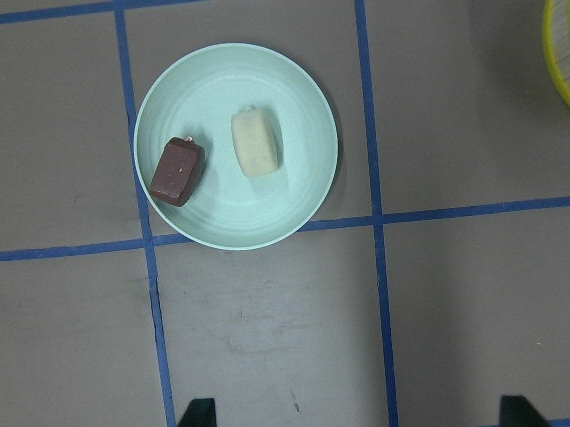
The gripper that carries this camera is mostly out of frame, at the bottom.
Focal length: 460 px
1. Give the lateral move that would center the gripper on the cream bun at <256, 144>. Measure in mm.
For the cream bun at <256, 144>: 71 mm left.
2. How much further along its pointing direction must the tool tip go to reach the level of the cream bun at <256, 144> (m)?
Approximately 0.286 m.
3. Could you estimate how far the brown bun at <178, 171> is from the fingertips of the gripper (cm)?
It's 33.3 cm.
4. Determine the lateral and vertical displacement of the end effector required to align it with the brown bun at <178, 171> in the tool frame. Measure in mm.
It's 144 mm left and 94 mm up in the gripper's frame.
